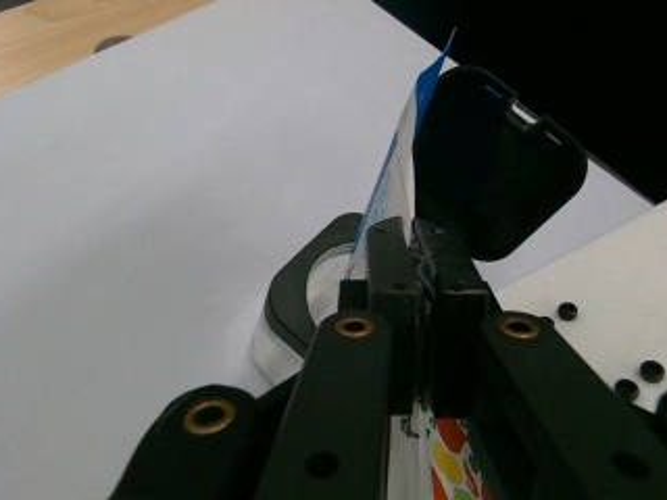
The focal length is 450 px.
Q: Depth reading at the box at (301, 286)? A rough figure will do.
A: It's about 0.20 meters away.
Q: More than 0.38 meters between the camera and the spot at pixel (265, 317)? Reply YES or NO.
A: NO
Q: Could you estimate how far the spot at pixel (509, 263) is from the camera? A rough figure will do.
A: About 0.34 meters.
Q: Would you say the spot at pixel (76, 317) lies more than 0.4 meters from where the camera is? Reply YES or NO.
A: NO
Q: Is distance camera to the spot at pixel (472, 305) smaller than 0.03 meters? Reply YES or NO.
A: NO
